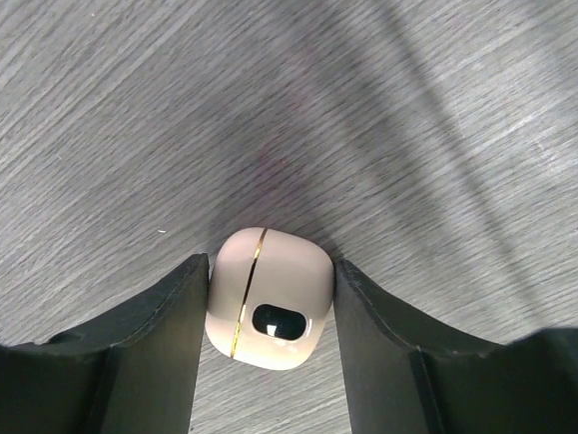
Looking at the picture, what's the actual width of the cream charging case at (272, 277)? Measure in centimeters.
4.2 cm
